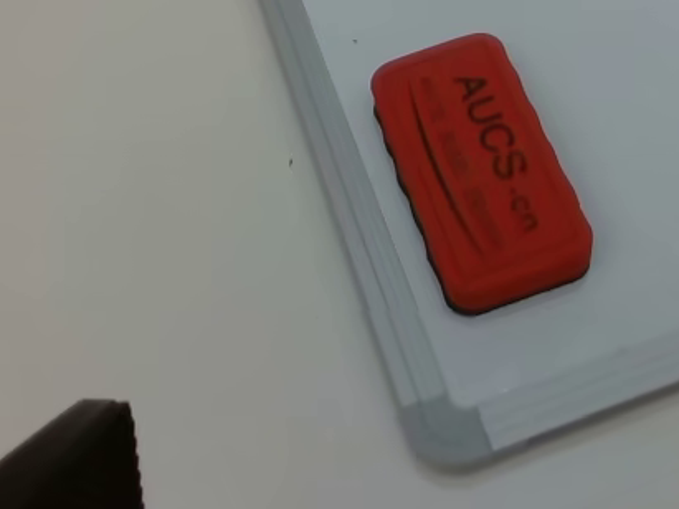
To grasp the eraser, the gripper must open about 5.6 cm.
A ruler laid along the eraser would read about 10.5 cm.
